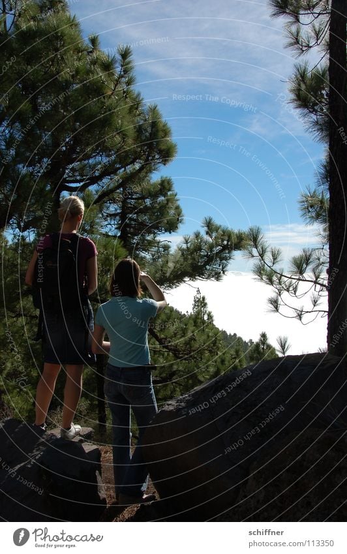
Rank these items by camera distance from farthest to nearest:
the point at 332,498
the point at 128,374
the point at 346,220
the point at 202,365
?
the point at 202,365 > the point at 346,220 > the point at 128,374 > the point at 332,498

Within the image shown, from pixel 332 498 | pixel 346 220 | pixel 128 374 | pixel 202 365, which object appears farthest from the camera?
pixel 202 365

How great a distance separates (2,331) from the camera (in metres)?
9.37

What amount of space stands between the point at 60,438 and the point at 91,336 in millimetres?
806

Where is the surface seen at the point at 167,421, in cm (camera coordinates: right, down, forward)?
(-5, 108, 370)

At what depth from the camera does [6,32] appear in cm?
771

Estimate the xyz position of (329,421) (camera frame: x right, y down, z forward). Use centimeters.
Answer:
(112, 104, 356)

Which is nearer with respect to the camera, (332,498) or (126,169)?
(332,498)

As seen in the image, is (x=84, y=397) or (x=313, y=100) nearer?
(x=313, y=100)

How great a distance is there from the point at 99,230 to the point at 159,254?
7.06 feet

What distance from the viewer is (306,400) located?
365 centimetres

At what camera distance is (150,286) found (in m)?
3.98

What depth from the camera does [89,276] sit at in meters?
4.06

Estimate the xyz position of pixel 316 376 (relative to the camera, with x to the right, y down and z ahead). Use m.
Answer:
(1.08, 0.75, 3.77)

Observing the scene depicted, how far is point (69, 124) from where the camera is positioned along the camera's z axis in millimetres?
7895

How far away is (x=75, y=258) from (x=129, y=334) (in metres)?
0.81

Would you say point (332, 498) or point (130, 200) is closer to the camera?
point (332, 498)

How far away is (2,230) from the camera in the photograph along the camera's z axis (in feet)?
26.3

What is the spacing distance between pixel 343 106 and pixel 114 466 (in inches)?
193

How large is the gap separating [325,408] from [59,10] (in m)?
8.28

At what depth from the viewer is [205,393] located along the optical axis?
12.7 feet

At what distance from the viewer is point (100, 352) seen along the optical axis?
3889mm

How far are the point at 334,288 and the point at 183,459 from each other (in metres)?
3.40
